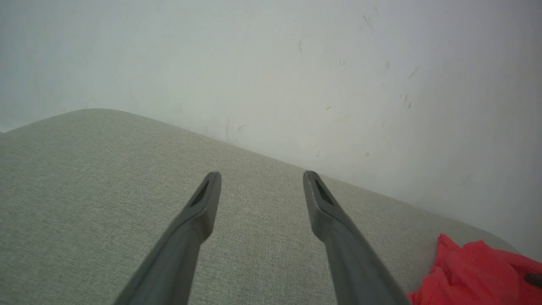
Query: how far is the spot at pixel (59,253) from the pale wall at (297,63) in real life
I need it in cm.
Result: 50.0
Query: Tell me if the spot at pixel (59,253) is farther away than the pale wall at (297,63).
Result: no
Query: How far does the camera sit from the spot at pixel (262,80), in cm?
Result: 52.1
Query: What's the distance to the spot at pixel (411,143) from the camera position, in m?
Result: 0.547
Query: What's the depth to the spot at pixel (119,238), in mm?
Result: 195
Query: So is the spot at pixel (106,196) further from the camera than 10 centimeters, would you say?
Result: yes
